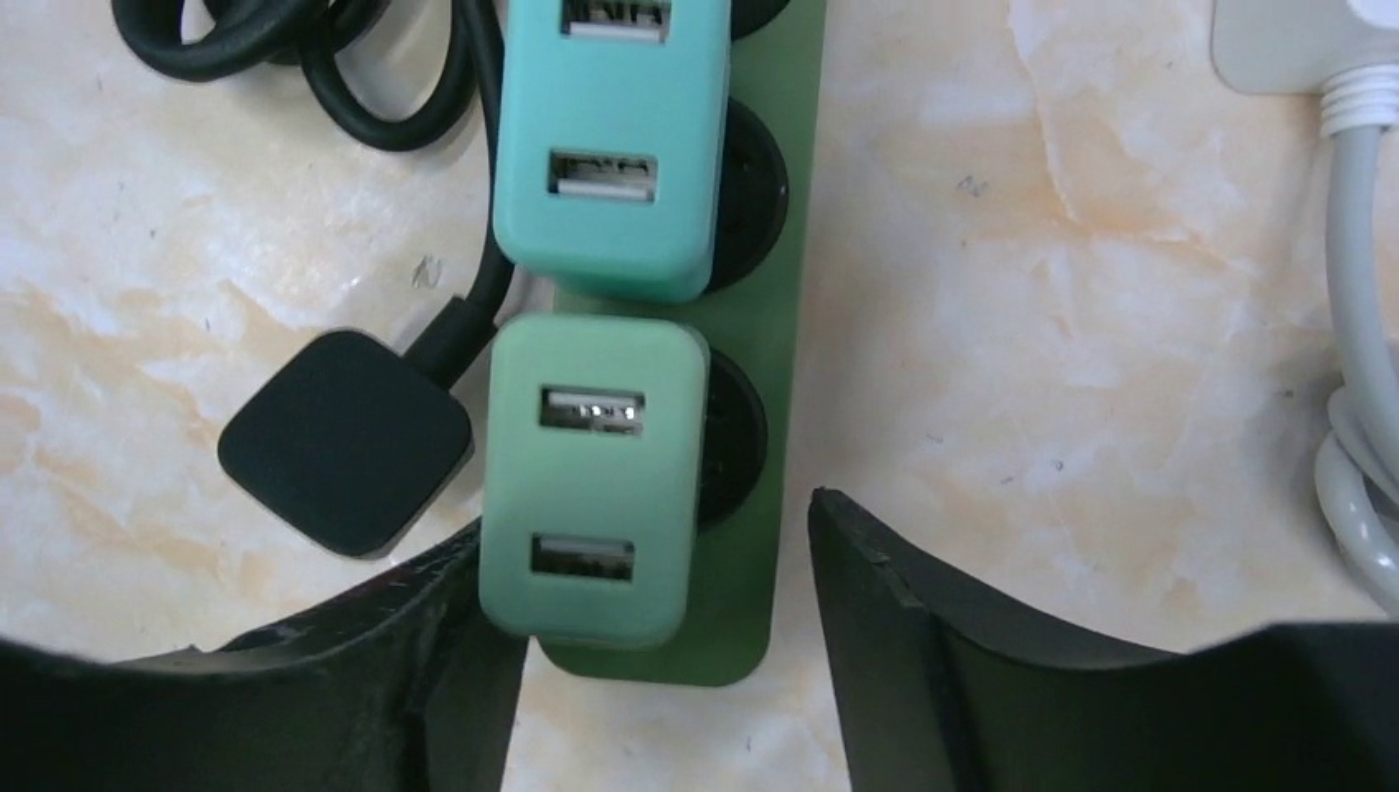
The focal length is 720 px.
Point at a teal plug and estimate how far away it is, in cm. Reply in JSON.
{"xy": [614, 99], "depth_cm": 8.4}
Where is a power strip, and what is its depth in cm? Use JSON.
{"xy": [1289, 42], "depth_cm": 14.5}
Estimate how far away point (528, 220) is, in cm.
8.5
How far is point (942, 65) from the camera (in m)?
0.15
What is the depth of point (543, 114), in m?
0.08
